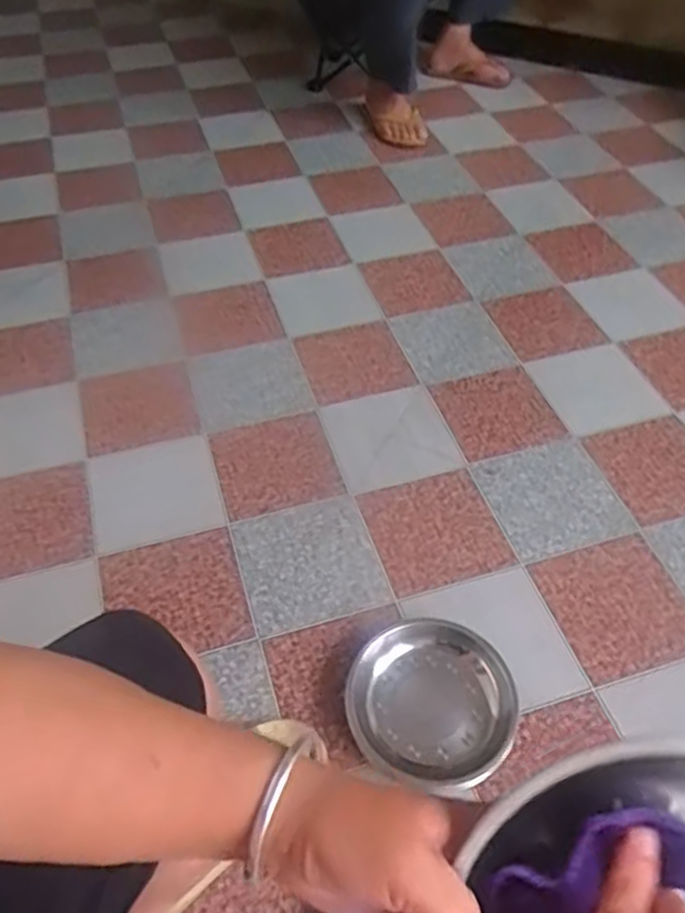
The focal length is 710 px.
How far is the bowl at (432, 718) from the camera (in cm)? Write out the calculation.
Edges: (431, 618), (431, 794)
Real size ≈ 20.6 cm
Apparent size = 794 − 618 = 176 px
Depth = focal length × real size ÷ apparent size = 710 × 20.6 ÷ 176 = 83.1 cm
